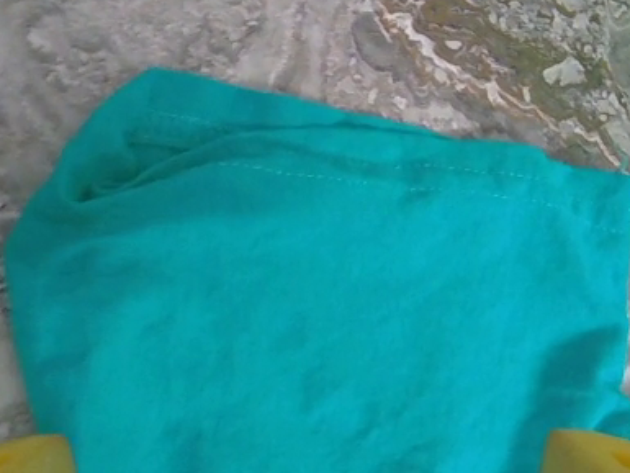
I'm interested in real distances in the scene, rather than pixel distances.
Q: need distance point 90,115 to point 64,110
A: 0.005 m
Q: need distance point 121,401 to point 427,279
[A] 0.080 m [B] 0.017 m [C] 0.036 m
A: A
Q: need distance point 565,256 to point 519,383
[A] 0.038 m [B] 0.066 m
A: A
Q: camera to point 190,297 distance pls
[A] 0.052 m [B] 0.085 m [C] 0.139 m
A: C
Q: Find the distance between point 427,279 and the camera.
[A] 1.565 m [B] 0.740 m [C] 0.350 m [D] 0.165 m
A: D
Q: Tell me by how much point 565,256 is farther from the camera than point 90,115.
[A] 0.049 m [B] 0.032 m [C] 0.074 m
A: A
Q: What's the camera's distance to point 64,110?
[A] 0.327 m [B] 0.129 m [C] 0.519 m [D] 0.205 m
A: B
